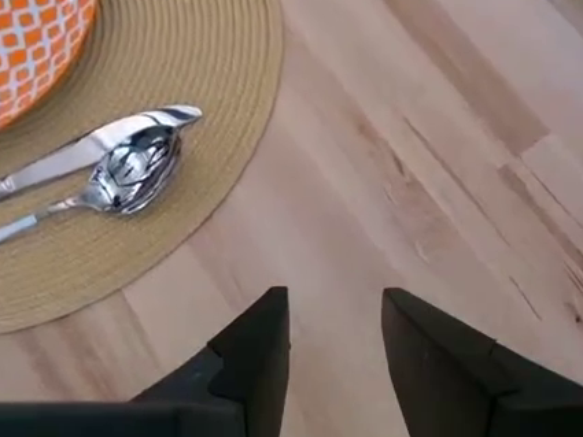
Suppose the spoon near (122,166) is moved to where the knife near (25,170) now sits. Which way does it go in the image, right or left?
Left.
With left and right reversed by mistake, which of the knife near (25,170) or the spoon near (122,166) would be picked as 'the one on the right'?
The knife.
